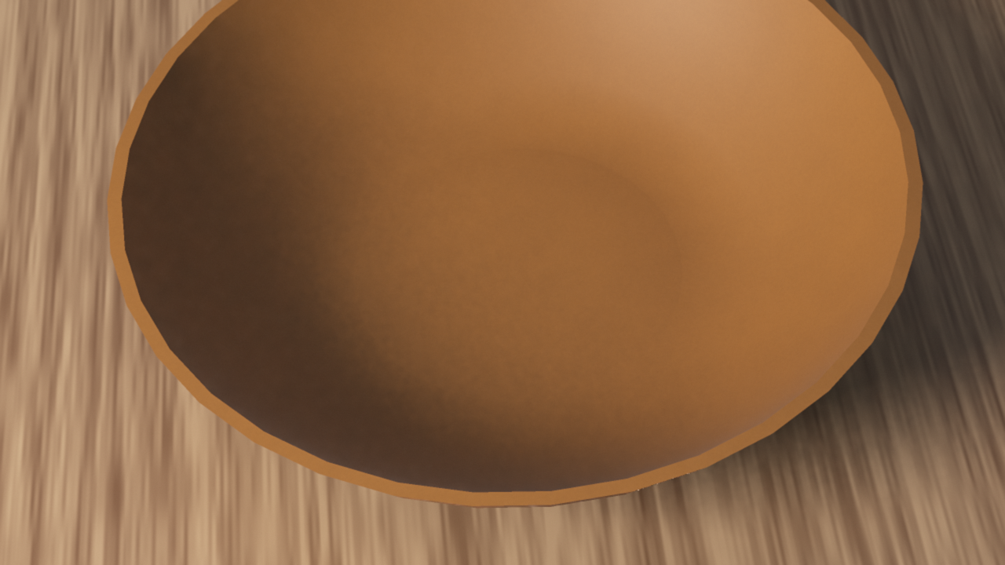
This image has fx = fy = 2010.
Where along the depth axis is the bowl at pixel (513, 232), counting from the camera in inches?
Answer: 18.0 in.
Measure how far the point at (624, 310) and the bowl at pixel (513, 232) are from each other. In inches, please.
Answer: 1.3 in.
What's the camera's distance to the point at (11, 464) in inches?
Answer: 16.8 in.
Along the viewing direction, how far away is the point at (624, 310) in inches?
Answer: 17.4 in.
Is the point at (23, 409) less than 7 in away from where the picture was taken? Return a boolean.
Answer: False
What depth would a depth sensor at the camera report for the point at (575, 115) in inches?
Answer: 18.8 in.
